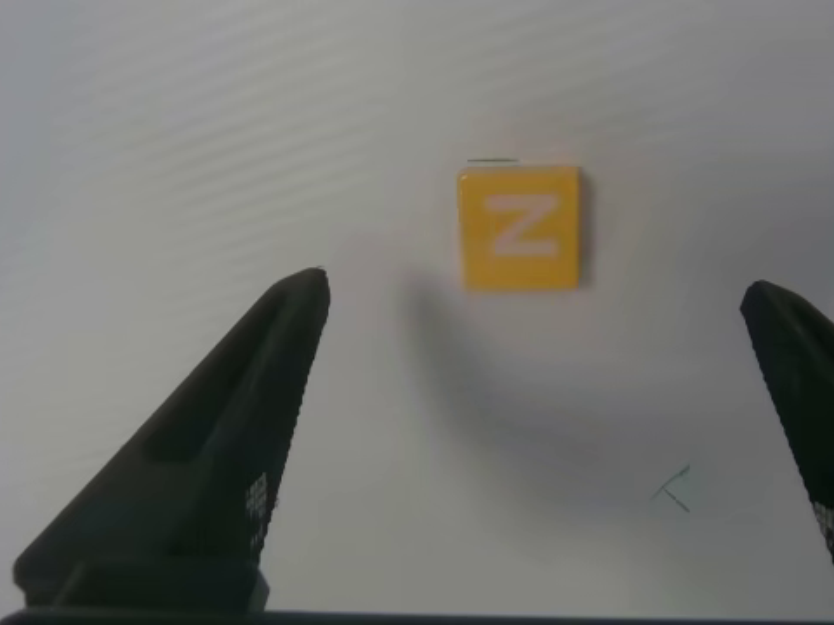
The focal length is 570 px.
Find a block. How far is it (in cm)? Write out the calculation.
Location: (516, 200)
Opposite edges: (518, 167), (518, 289)
Size in the image = 289 - 167 = 122 px
True size ≈ 3.0 cm
Distance from the camera = focal length * true size / size in the image = 570 * 3.0 / 122 = 14.0 cm
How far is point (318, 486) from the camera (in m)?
0.190
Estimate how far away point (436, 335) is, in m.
0.167
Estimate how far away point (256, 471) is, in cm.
9.0
